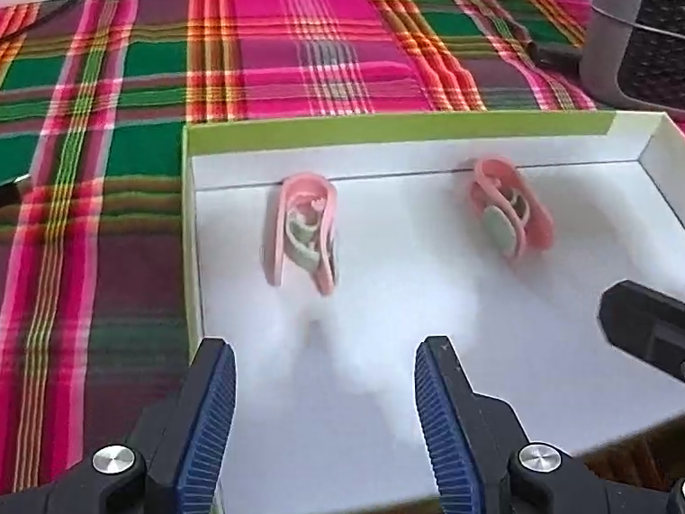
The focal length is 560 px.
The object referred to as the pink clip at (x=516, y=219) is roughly five centimetres long.
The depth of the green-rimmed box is sixteen centimetres.
